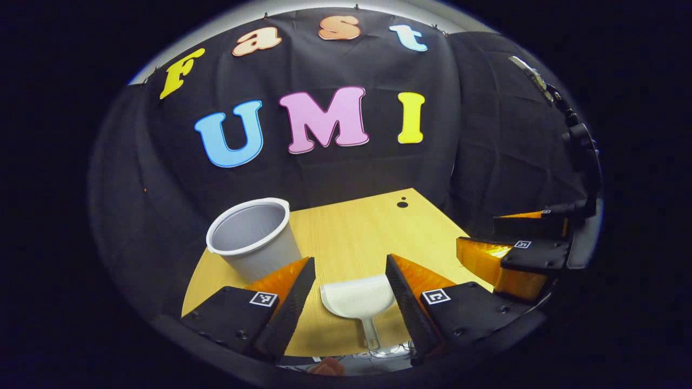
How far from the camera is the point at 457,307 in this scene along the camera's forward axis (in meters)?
0.053

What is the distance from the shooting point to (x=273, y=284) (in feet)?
0.304

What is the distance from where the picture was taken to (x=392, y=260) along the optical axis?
0.416 feet

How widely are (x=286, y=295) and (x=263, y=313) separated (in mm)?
25

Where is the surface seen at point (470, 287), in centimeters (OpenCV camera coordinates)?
(7.0, 5.8, 6.6)

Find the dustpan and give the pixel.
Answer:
(358, 301)

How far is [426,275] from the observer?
3.83 inches

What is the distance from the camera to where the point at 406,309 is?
77 millimetres

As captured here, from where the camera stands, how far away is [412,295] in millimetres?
78

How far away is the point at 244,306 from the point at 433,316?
0.090 meters

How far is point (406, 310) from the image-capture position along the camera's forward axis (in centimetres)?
7.6

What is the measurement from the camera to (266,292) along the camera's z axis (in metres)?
0.082

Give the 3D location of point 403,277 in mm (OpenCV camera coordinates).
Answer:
(39, 61, 100)
